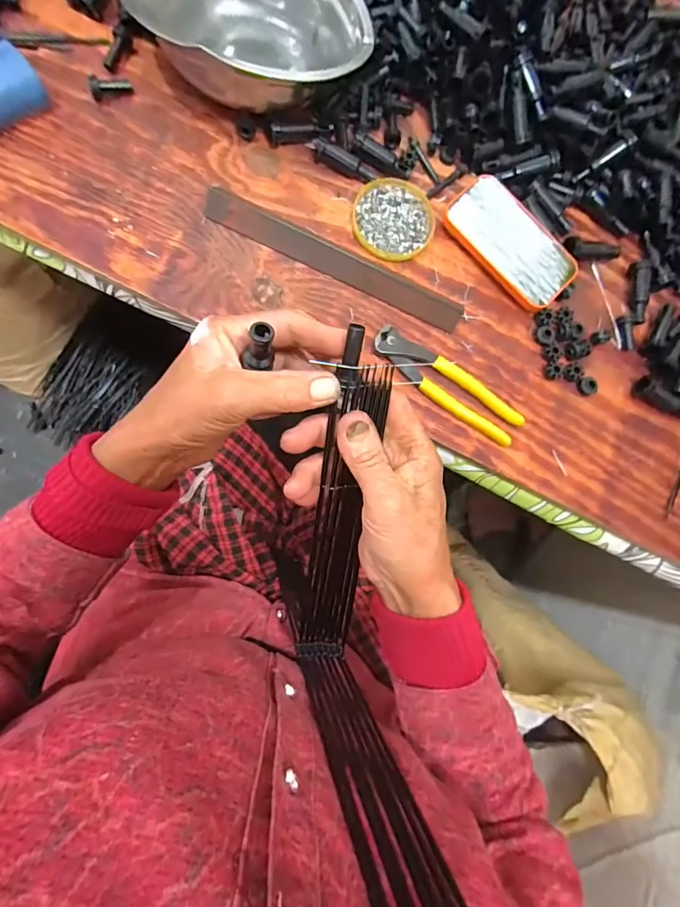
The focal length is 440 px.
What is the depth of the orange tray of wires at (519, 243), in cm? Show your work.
Edge pixels: (461, 193), (561, 292)
Physical span across the view ≈ 14.7 cm
Span in pixels = √((561 - 461)² + (292 - 193)²) = 141 px
Depth = focal length · physical span / span in pixels = 440 · 14.7 / 141 = 45.9 cm
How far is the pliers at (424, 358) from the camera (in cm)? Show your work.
Edge pixels: (374, 341), (511, 439)
Physical span across the view ≈ 16.6 cm
Span in pixels = √((511 - 374)² + (439 - 341)²) = 168 px
Depth = focal length · physical span / span in pixels = 440 · 16.6 / 168 = 43.5 cm
